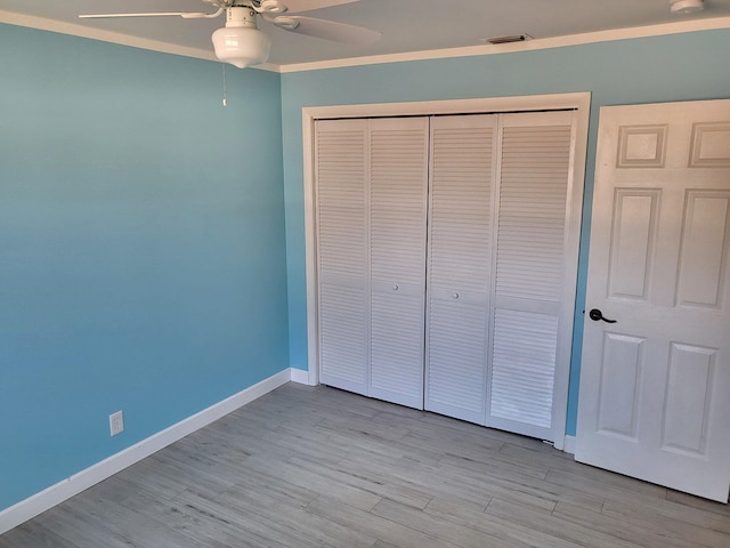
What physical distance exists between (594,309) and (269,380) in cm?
233

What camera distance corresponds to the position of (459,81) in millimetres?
3156

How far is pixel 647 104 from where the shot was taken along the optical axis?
262 cm

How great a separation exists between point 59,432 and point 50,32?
74.9 inches

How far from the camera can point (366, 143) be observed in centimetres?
357

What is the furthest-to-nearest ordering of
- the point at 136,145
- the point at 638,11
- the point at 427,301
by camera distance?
the point at 427,301, the point at 136,145, the point at 638,11

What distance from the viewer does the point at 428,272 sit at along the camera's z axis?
3.51m

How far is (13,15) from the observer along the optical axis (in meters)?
2.29

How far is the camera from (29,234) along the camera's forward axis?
8.05 ft

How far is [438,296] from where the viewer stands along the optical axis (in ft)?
11.5

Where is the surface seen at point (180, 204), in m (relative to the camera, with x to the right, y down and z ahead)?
(-1.08, -0.40, 3.16)

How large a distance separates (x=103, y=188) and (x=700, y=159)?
2907mm

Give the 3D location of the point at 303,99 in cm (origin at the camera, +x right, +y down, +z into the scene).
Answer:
(-42, -120, 372)

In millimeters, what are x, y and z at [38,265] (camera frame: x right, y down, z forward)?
(-1519, -40, 2500)

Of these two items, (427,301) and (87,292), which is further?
(427,301)

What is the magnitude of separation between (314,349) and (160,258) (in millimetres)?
1435

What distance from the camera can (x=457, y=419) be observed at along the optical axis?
3.59m

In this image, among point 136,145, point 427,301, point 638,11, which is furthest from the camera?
point 427,301

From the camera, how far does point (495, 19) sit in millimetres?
2438

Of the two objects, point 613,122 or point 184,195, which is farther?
point 184,195

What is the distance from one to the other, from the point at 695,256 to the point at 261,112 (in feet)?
8.92

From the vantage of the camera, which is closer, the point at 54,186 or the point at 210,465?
the point at 54,186

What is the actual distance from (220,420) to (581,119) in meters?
2.86
